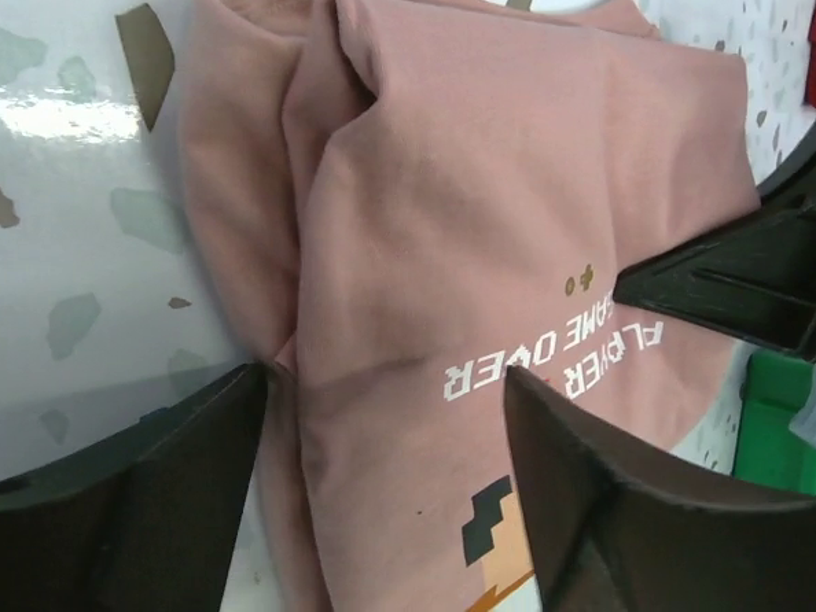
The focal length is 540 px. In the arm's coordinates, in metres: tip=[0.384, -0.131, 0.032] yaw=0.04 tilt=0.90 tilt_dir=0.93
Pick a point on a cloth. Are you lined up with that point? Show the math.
Cloth: pixel (432, 172)
Spot straight below the gripper: (381, 375)
Offset right in the picture ≈ 0.006 m
Offset up in the picture ≈ 0.055 m
Picture right, in the arm's axes = (cos(yaw), sin(yaw)) = (cos(0.04), sin(0.04)) = (0.999, 0.040)
Picture up, in the arm's axes = (-sin(yaw), cos(yaw)) = (-0.040, 0.999)
Move = offset right × picture right + offset up × picture up = 0.006 × (0.999, 0.040) + 0.055 × (-0.040, 0.999) = (0.004, 0.055) m
Target = tip + move = (0.384, -0.131) + (0.004, 0.055) = (0.388, -0.076) m
Distance to move = √(0.004² + 0.055²) = 0.055 m
Lined up (within 0.02 m)? 0.055 ≥ 0.02, so no
